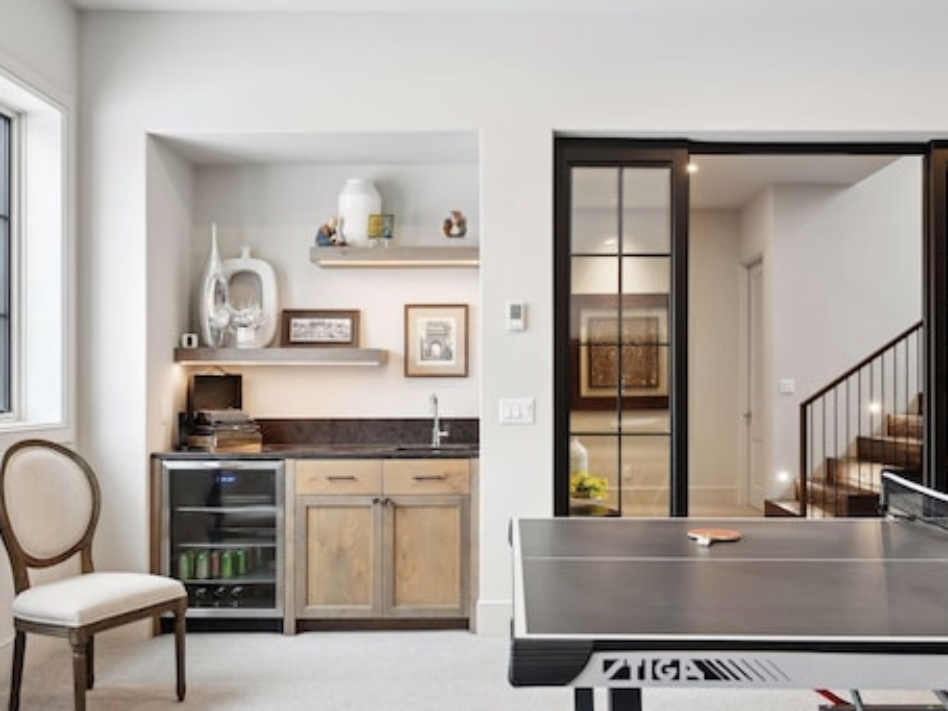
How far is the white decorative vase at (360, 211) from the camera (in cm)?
458.6
